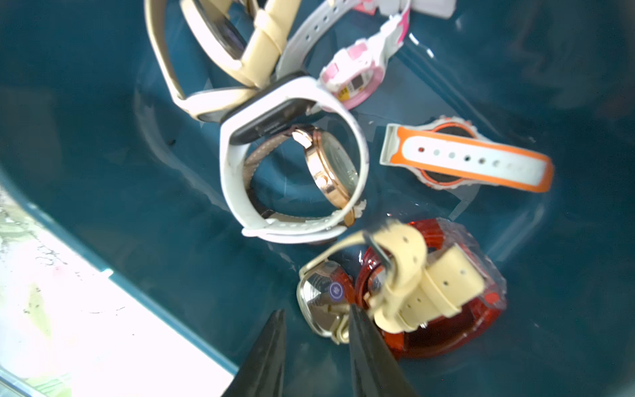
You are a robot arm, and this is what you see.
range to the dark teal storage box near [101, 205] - 9.9 cm
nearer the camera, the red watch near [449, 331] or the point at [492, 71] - the point at [492, 71]
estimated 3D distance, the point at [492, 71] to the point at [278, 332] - 13.3 cm
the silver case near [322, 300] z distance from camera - 12.4 cm
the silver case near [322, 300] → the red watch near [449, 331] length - 7.1 cm
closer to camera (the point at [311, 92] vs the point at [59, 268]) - the point at [311, 92]
